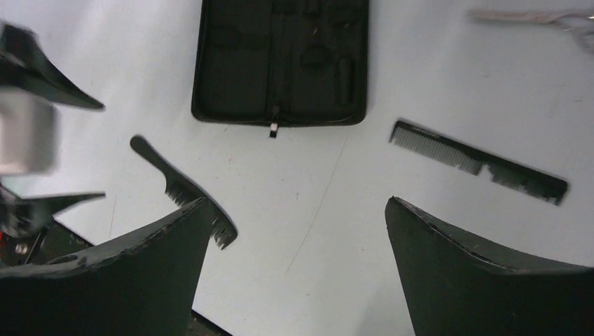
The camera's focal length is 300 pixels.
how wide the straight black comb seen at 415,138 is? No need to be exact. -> around 27 millimeters
